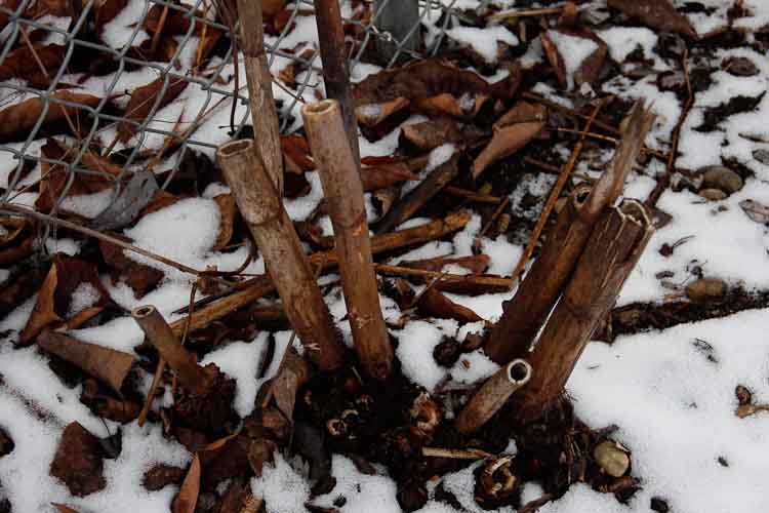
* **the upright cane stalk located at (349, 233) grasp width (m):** 0.02
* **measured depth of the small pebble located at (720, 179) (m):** 0.88
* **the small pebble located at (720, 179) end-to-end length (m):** 0.04
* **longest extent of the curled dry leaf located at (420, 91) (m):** 0.13
